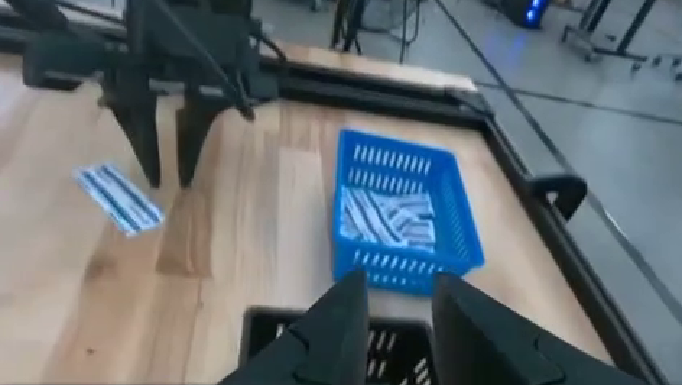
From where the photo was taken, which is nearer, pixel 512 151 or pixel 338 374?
pixel 338 374

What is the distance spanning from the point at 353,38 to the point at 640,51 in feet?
15.82

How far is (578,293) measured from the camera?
416 mm

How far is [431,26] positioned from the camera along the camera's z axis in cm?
416.9

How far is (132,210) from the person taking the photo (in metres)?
0.38

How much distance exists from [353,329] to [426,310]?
304 mm

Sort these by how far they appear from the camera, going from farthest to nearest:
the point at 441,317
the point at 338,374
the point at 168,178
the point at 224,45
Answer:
the point at 168,178 → the point at 224,45 → the point at 441,317 → the point at 338,374

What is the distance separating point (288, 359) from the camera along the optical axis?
6.5 centimetres

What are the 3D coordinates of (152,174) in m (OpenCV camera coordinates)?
(-0.148, -0.014, 0.374)

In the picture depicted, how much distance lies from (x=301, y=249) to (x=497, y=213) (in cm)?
22.8

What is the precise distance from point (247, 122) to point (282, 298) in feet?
0.79

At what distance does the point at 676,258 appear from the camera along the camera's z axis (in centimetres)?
221.1

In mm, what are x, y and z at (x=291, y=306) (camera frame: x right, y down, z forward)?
(-36, 82, 340)

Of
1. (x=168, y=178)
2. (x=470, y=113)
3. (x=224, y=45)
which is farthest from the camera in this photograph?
(x=470, y=113)

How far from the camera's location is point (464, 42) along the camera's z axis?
401.6 cm

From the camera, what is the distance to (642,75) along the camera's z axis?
4504 mm

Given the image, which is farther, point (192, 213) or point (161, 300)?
point (192, 213)

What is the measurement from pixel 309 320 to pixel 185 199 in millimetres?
348

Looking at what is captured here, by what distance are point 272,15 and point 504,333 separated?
140.19 inches

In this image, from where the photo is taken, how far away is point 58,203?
366 mm

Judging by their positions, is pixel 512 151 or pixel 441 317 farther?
pixel 512 151

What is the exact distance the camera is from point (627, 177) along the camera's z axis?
276.3 cm

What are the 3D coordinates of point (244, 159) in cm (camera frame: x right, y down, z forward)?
(-9.4, -3.1, 46.4)
